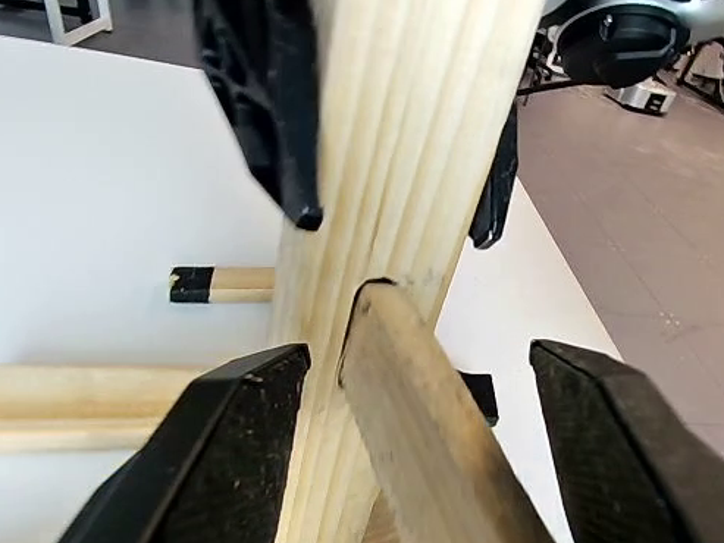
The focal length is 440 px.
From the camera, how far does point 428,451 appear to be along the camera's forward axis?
8.1cm

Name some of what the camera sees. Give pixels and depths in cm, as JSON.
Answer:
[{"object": "crossbar", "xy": [435, 504], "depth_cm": 7.9}, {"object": "tilted stool leg", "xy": [394, 166], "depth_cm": 10.2}]

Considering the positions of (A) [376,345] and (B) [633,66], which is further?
(B) [633,66]

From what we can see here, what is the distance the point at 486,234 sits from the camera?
4.77 inches

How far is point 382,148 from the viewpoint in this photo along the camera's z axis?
0.327 ft

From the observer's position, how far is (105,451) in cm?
19.5

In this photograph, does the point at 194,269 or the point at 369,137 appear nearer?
the point at 369,137

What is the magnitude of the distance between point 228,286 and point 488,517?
0.733ft

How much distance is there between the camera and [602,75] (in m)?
0.260

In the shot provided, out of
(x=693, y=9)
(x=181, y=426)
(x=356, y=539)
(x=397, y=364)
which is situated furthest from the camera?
(x=693, y=9)

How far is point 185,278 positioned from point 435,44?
21.3cm

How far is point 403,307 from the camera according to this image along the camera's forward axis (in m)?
0.102

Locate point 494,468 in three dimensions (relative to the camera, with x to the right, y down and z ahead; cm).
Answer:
(2.2, 3.3, 7.0)

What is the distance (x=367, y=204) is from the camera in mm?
104

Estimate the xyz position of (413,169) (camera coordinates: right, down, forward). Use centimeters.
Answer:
(1.2, -2.3, 10.3)

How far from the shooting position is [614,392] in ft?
0.201

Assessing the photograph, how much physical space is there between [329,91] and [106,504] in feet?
0.256

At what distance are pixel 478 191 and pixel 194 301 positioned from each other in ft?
0.651
